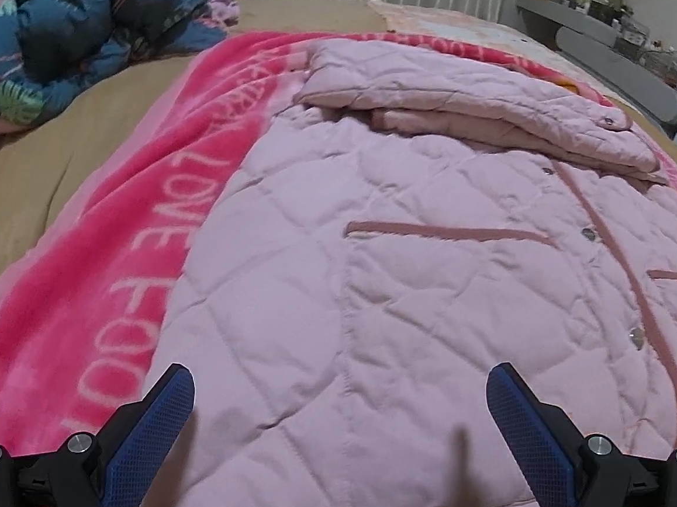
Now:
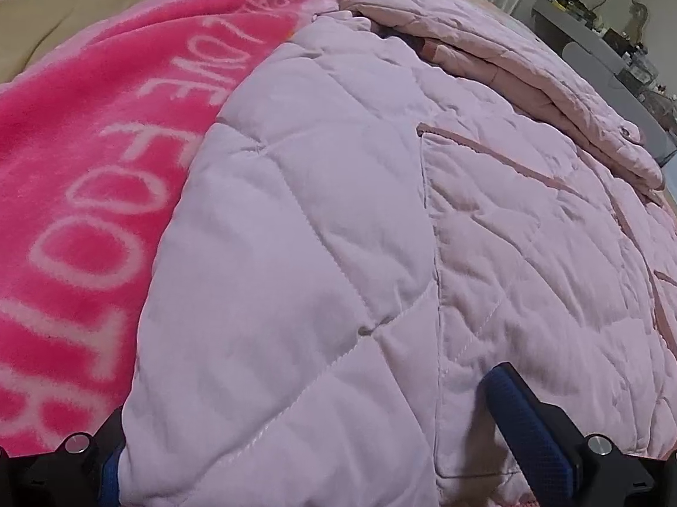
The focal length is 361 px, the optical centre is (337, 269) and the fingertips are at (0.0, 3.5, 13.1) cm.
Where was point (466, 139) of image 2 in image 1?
[392, 224]
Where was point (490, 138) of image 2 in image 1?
[426, 208]
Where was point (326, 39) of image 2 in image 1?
[268, 157]
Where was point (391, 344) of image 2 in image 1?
[290, 430]
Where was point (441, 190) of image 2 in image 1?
[357, 289]
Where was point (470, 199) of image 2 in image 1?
[381, 292]
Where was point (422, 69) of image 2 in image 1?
[367, 150]
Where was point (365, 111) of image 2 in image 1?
[293, 231]
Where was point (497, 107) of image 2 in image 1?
[450, 159]
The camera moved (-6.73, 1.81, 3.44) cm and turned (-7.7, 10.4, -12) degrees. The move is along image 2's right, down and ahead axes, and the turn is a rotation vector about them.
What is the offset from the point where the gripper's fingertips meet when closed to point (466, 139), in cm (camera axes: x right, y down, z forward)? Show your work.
Same point in image 1: (392, 224)
Lens distortion: too large to triangulate
Depth ≈ 17.8 cm
Right of the camera ≈ 7.0 cm
Down from the camera ≈ -7.1 cm
Offset = (right, down, depth) - fingertips = (7.0, -7.1, 17.8) - (0.0, 3.5, 13.1) = (7.0, -10.6, 4.7) cm
Between the fingers? no
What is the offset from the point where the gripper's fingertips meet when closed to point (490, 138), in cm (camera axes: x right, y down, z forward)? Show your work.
Same point in image 1: (426, 208)
Lens distortion: too large to triangulate
Depth ≈ 19.8 cm
Right of the camera ≈ 9.4 cm
Down from the camera ≈ -8.1 cm
Offset = (right, down, depth) - fingertips = (9.4, -8.1, 19.8) - (0.0, 3.5, 13.1) = (9.4, -11.6, 6.7) cm
Between the fingers? no
